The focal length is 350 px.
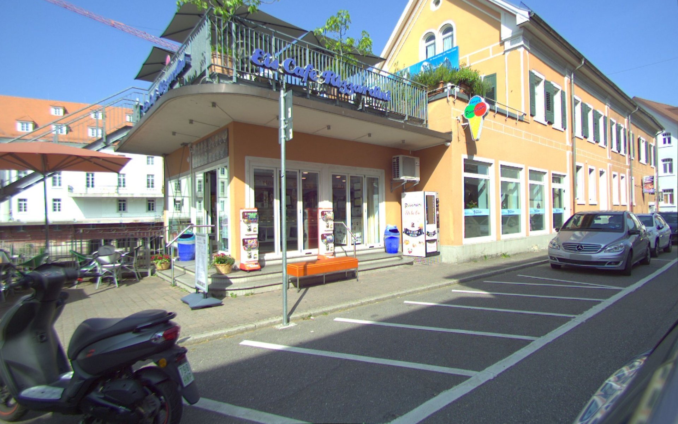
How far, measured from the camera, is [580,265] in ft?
29.7

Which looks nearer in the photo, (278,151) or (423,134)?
(278,151)

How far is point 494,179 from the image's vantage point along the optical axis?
11.7 meters

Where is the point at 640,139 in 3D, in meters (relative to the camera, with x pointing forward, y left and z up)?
(26.33, -23.01, 4.98)

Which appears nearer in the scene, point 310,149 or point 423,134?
point 310,149

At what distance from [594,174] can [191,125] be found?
67.7ft

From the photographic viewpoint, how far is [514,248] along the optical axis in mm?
12320

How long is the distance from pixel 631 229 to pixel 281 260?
8902 mm

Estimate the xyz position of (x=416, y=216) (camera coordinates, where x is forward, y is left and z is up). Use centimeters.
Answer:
(1019, -239, -24)

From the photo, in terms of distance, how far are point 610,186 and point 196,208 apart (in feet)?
74.8

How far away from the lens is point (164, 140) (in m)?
9.66

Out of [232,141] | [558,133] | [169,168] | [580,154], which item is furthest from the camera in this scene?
[580,154]

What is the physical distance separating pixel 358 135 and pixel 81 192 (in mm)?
53791

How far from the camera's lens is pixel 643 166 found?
87.5 feet

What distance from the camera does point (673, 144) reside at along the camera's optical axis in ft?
123

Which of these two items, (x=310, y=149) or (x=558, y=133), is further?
(x=558, y=133)

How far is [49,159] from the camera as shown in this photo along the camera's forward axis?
27.7 ft

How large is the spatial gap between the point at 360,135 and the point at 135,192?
52246mm

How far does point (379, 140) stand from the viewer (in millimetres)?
9883

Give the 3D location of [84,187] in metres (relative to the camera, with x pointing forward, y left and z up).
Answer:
(49.25, 35.12, 2.81)

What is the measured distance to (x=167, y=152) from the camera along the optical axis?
1124 cm

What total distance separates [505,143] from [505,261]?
4.22 m

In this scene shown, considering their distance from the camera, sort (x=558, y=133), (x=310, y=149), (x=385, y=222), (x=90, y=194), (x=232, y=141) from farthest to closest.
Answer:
(x=90, y=194) → (x=558, y=133) → (x=385, y=222) → (x=310, y=149) → (x=232, y=141)
